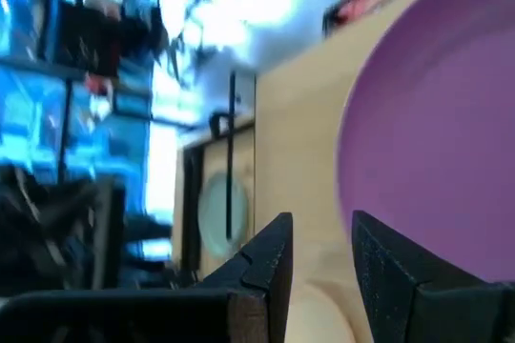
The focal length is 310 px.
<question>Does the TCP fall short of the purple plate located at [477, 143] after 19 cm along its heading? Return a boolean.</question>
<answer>False</answer>
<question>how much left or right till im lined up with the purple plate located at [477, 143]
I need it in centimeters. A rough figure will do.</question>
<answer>right 11</answer>
